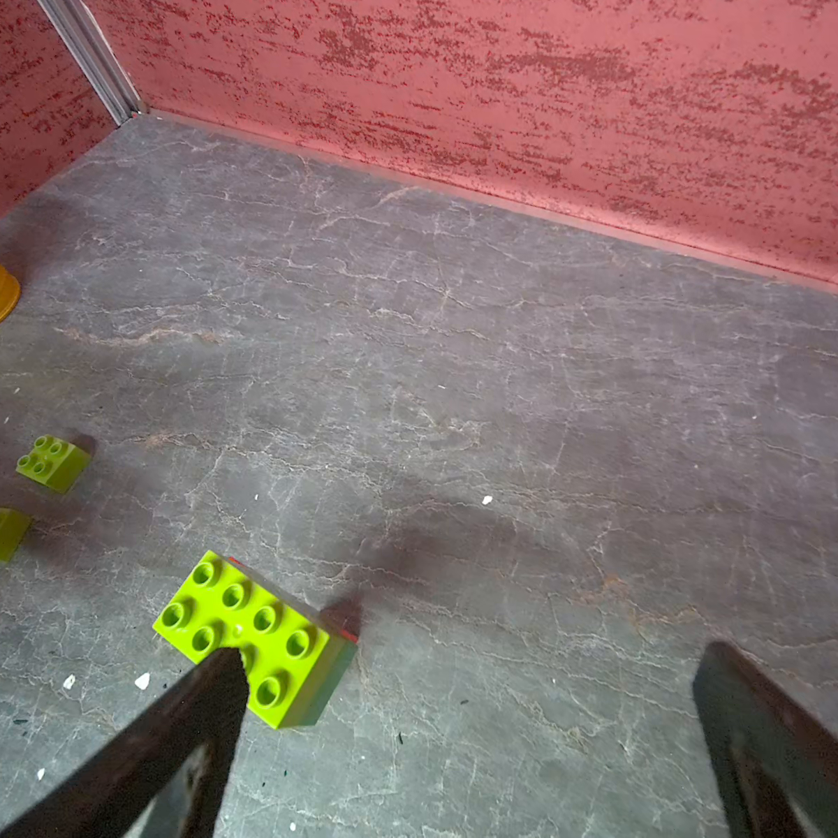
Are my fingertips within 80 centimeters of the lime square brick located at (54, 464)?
Yes.
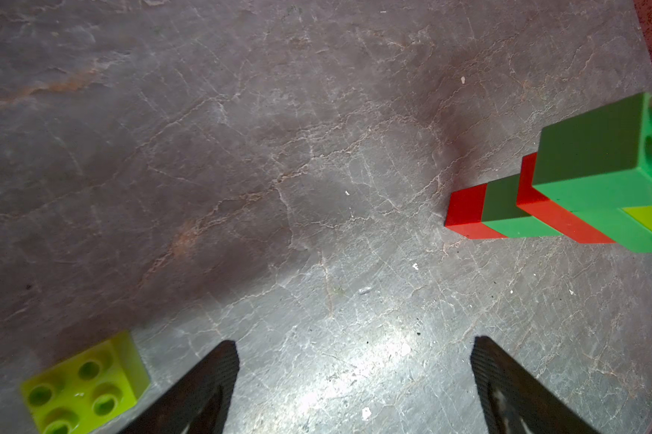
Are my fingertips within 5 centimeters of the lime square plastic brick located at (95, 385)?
No.
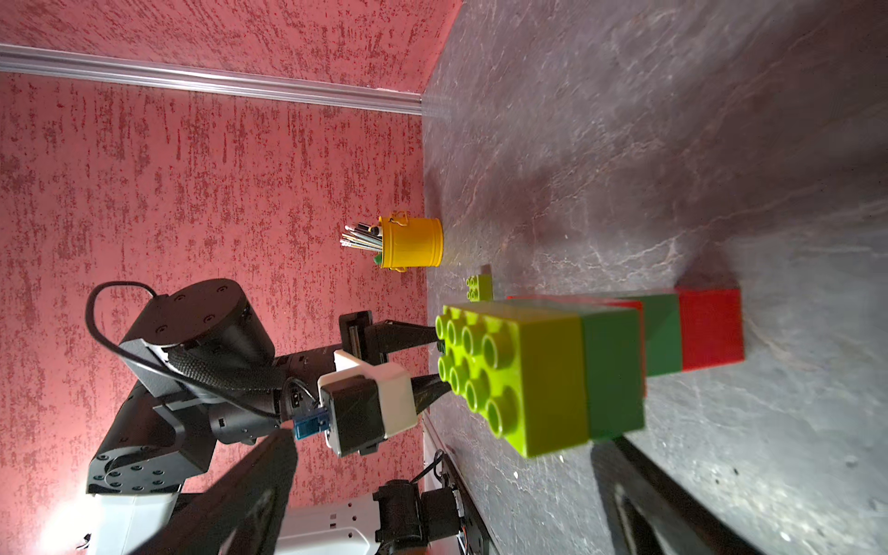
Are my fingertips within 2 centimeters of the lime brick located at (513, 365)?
No.
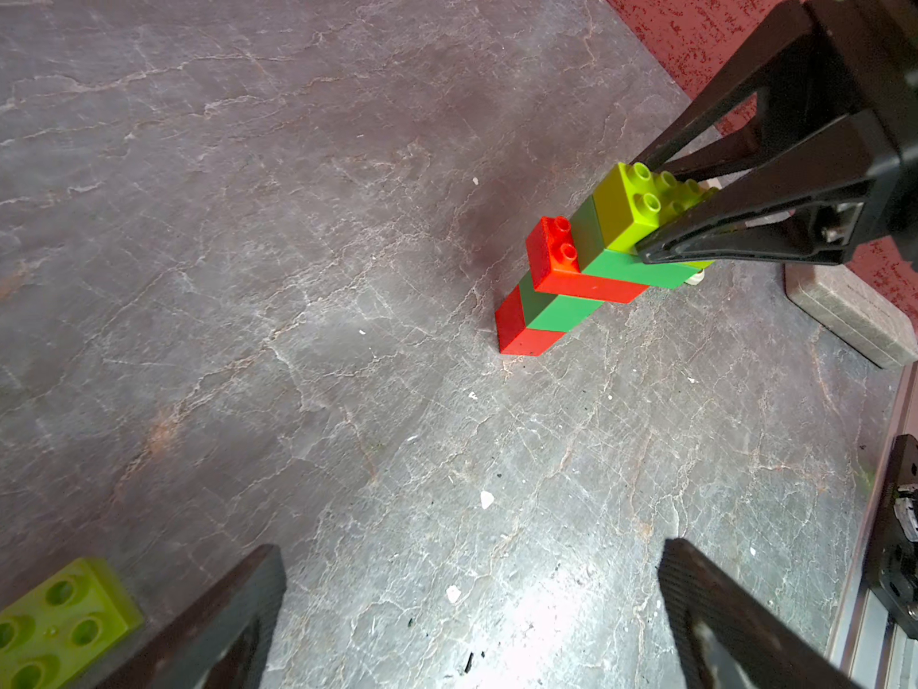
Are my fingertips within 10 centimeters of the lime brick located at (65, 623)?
No.
